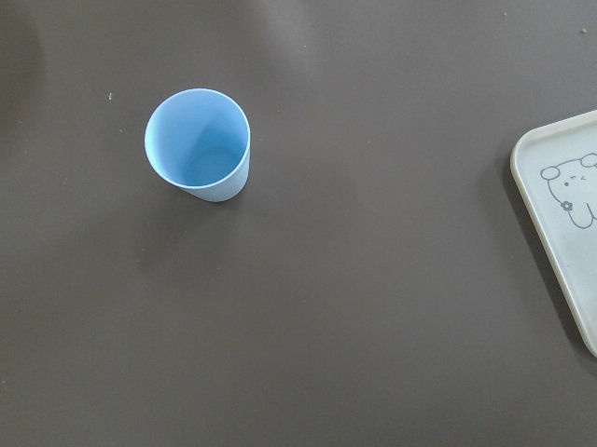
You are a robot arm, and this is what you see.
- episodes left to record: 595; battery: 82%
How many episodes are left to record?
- There are 595 episodes left to record.
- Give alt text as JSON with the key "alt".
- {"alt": "A light blue cup and part of a white tray with a cartoon animal drawing on a dark surface"}
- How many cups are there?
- Just one.
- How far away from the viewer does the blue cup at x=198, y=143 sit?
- 15.1 inches
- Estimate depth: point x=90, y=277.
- 14.8 inches
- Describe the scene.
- A light blue cup stands on a dark, plain surface toward the upper left. At the right edge, part of a white tray with rounded corners is visible, decorated with a line drawing of a cartoon animal. The rest of the surface is mostly bare, with a few small specks.
